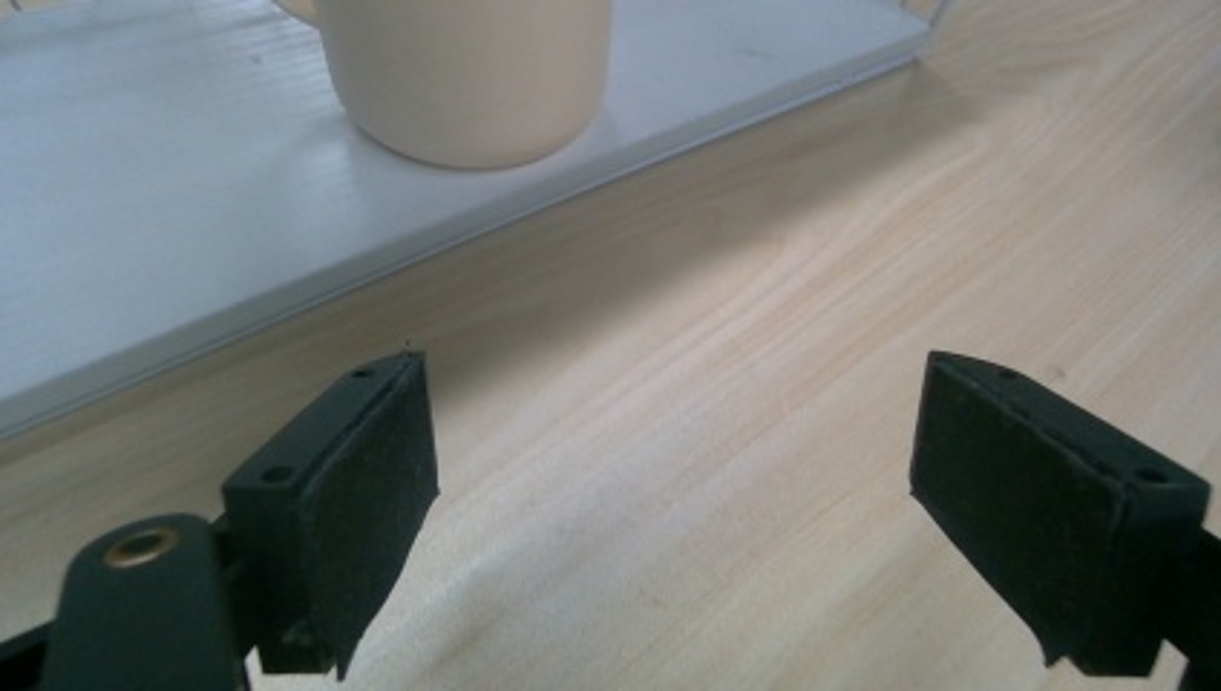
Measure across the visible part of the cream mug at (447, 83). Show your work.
Actual span ≈ 8.0 cm
Opposite edges: (332, 83), (603, 83)
Span in the image = 603 - 332 = 271 px
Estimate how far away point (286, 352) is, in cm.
16.4
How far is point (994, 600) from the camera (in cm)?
15.0
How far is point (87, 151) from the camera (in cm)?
17.7
